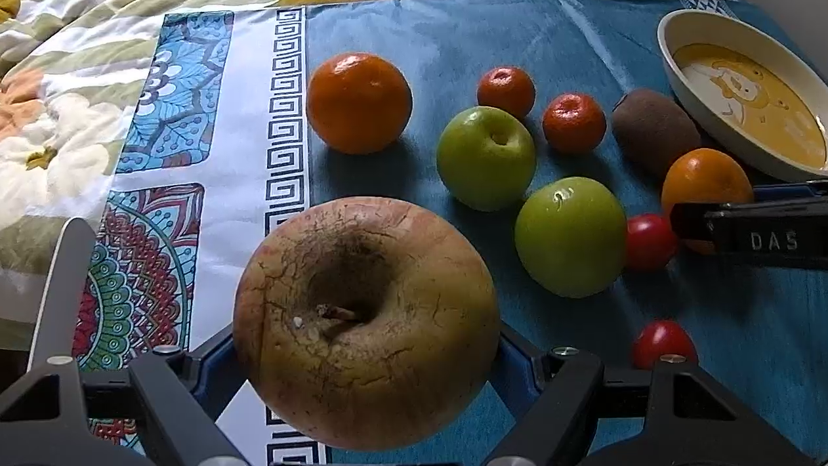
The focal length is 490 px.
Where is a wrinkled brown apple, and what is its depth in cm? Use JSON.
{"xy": [366, 312], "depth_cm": 11.3}
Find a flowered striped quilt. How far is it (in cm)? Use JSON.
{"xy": [8, 71], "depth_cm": 75.8}
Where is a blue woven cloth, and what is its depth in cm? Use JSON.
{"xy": [770, 323], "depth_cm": 20.3}
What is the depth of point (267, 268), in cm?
11.8
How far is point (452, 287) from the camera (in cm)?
11.1
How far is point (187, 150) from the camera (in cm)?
30.2
